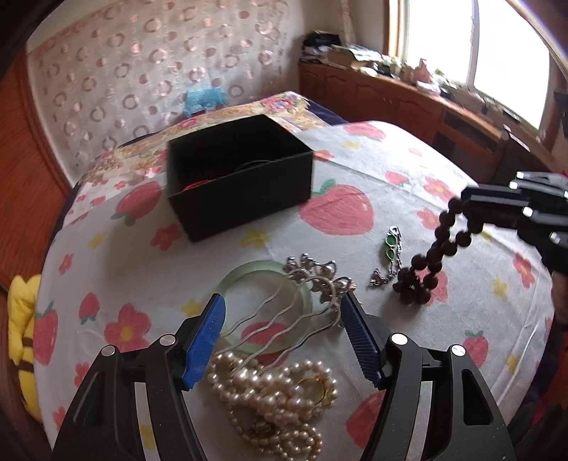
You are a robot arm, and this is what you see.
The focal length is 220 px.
Quick one: depth of pixel 356,419? Answer in meters. Around 0.098 m.
From this vantage point, how far off is pixel 184,246? Answer in meters. Around 0.189 m.
Pixel 118,128 from pixel 264,121, distance? Answer in meters. It's about 1.964 m.
Distance of pixel 256,355 from camera < 0.064 m? Return a boolean. False
depth from camera for pixel 264,121
Answer in meters. Roughly 0.242 m from the viewpoint.
